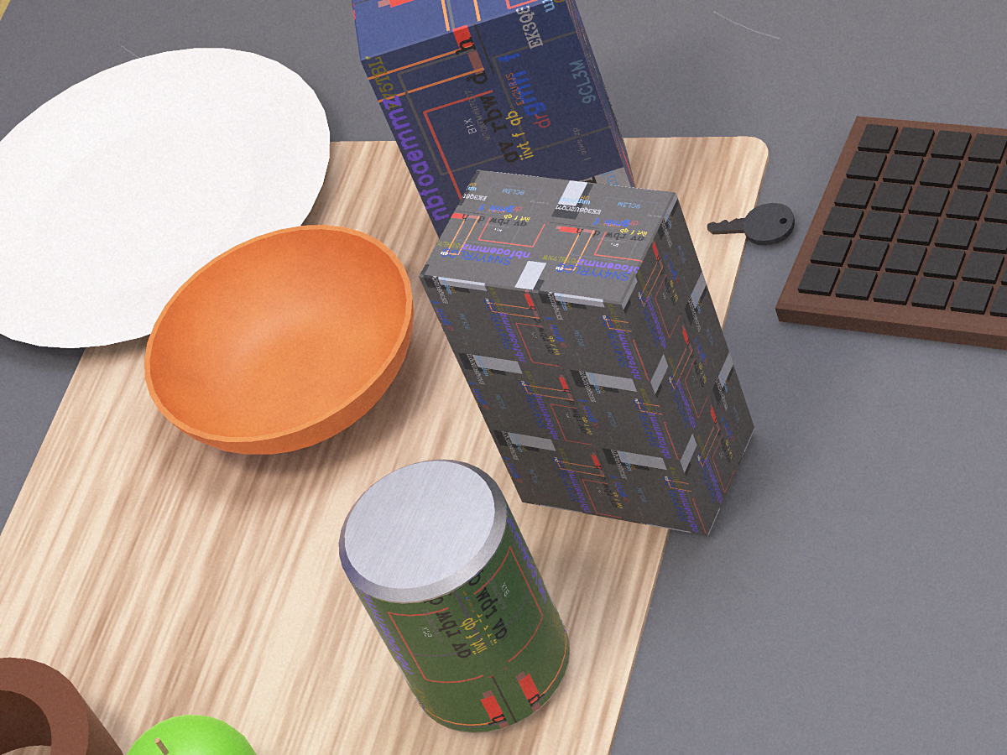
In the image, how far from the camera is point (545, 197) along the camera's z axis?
42.63 inches

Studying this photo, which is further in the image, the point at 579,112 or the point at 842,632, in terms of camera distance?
the point at 579,112

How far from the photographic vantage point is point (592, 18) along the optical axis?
4.616ft

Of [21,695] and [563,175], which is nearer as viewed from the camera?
[21,695]

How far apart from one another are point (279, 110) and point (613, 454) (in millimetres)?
381

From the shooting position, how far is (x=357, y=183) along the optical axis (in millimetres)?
1370

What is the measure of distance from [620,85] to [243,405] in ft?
0.898

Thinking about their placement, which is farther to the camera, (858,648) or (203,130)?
(203,130)

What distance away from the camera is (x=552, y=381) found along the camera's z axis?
1.098 m

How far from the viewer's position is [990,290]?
1.177 metres

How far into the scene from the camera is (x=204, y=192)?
1.395 m

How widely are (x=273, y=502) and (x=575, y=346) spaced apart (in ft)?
0.766

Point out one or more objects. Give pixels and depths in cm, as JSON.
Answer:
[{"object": "key", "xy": [759, 224], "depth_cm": 126.0}, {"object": "can", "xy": [456, 595], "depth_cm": 103.7}]

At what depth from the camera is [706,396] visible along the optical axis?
112.3 centimetres

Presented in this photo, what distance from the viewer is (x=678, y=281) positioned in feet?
3.539

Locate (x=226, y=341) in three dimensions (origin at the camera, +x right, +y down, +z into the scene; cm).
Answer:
(-14.3, -1.8, 130.1)

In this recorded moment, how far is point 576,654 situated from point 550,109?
0.877 ft

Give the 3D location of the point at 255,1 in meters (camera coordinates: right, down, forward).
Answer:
(-0.148, -0.224, 1.504)
